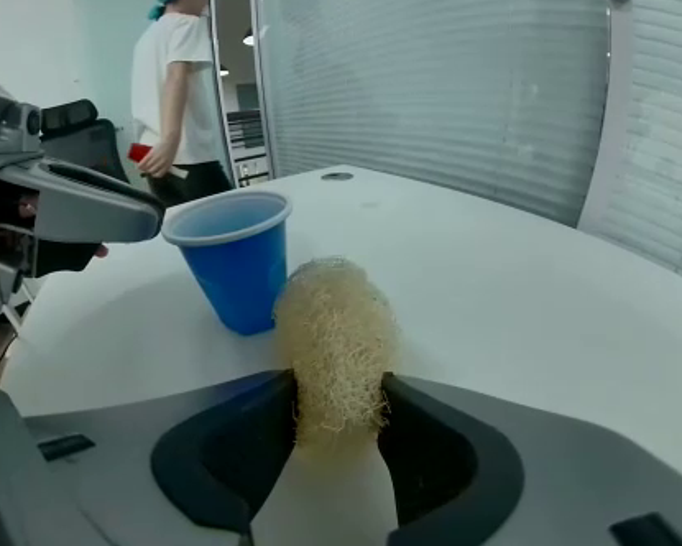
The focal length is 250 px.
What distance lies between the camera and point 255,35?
2.264ft

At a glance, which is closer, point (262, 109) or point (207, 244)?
point (207, 244)

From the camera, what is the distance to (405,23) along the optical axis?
32.6 centimetres

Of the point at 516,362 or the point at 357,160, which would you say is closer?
the point at 516,362

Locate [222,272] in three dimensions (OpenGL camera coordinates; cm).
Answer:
(-5.9, 0.0, -11.8)

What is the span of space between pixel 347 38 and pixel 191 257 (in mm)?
634

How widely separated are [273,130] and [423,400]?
1.062 meters

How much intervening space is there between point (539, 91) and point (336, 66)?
0.483 metres

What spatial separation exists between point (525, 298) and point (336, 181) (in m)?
0.365

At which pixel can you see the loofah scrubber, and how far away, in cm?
(331, 319), 10.2 cm

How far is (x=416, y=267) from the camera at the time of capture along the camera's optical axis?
21.0 cm

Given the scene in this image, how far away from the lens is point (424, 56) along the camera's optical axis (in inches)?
13.31

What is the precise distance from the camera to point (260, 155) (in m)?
1.956

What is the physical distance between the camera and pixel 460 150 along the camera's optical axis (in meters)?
0.380

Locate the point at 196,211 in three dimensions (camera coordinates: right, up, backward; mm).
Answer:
(-89, 36, -137)

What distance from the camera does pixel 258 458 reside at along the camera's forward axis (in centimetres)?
7.4

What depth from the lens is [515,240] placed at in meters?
0.234

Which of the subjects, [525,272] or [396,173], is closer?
[525,272]
